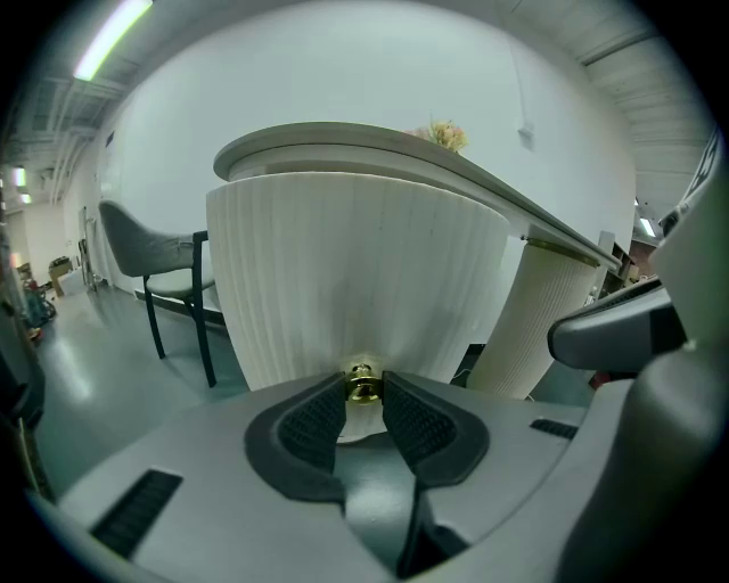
distant one of pixel x=424, y=296, pixel x=455, y=349 - Pixel x=455, y=349
farther target (pixel x=263, y=361, pixel x=294, y=210) - Pixel x=263, y=361
camera depth of pixel x=415, y=382 - 3.3 inches
pixel x=447, y=353 vs pixel x=287, y=395 closest - Pixel x=287, y=395
Euclidean distance pixel x=447, y=353 to pixel x=415, y=382 - 2.0 inches
